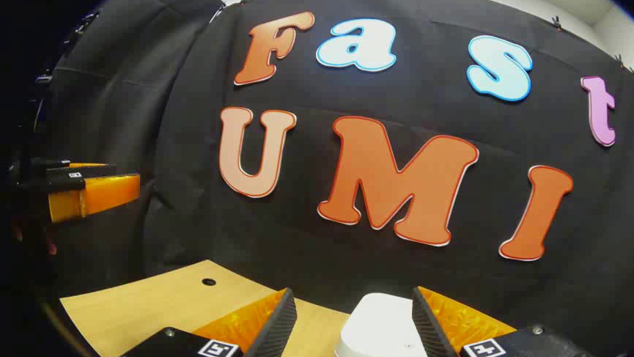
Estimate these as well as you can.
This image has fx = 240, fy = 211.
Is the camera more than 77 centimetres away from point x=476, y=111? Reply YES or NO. NO
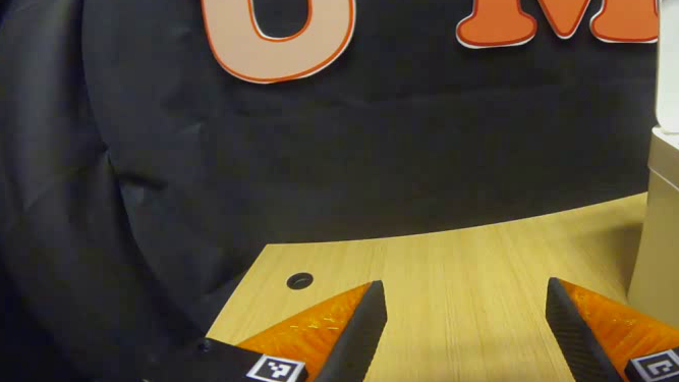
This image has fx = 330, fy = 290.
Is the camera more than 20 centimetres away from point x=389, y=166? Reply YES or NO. YES
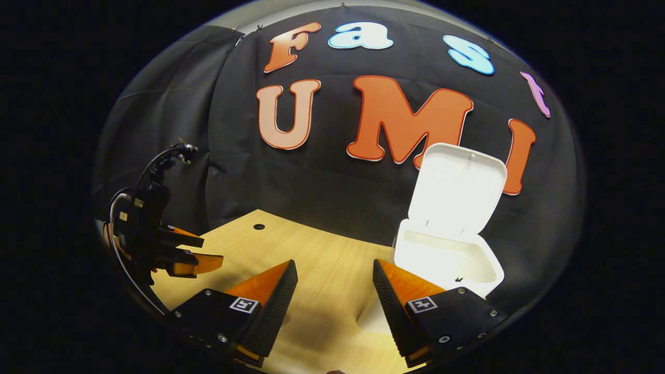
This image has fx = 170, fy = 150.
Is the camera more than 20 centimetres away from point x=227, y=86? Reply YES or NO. YES
